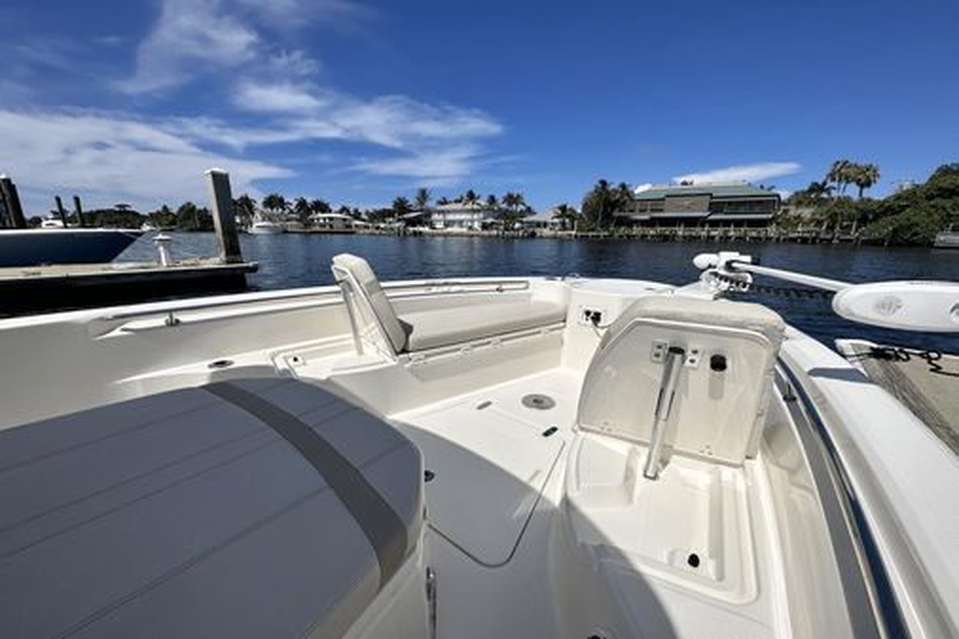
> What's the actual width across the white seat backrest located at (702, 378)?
49.2 cm
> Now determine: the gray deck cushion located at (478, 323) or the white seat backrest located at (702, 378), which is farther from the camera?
The gray deck cushion
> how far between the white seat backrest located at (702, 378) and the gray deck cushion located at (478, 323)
89.8 cm
